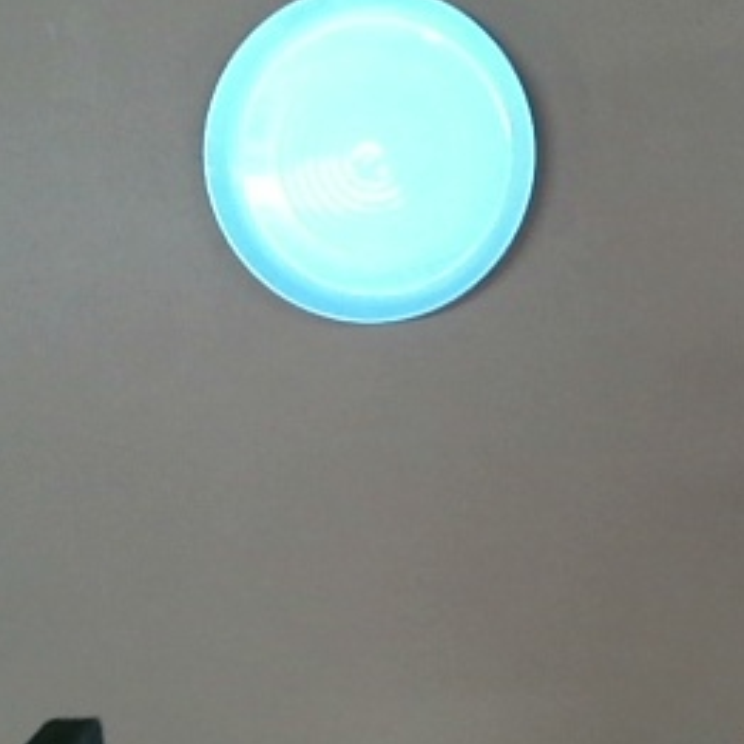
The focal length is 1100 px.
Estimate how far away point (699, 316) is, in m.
0.63
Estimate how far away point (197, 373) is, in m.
0.65
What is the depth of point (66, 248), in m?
0.64
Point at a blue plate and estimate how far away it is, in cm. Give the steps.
Position in the image: (370, 117)
Endpoints: (205, 153), (535, 153)
Size in pixels = 535 - 205 = 330 px
True size ~ 18.5 cm
Depth = focal length * true size / size in pixels = 1100 * 18.5 / 330 = 61.7 cm
